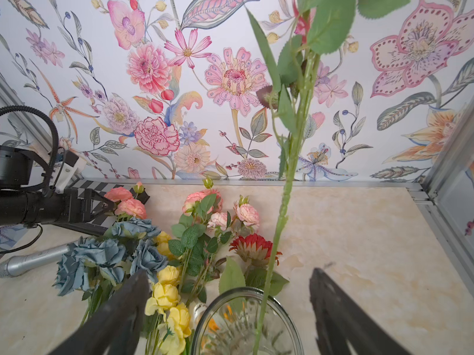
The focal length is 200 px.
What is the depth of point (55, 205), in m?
0.390
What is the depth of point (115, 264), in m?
0.395
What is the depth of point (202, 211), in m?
0.489
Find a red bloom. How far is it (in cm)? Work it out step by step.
Position in the image: (258, 252)
Opposite edges: (245, 261), (258, 235)
Apparent size = √((258 − 245)² + (261 − 235)²) = 29 px
Real size ≈ 5.7 cm
Distance = focal length × real size / apparent size = 200 × 5.7 / 29 = 39.3 cm
